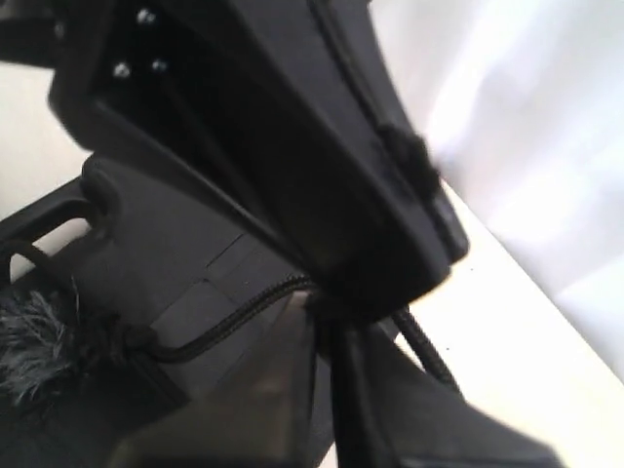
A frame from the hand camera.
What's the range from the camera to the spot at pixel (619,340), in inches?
Around 17.3 inches.
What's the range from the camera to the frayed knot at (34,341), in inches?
Around 8.2 inches.
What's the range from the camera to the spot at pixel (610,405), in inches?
Around 16.7 inches.
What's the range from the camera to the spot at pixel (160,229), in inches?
Around 11.3 inches.
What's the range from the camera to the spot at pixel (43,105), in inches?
Around 15.1 inches.
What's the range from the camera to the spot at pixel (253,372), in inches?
Around 3.1 inches.
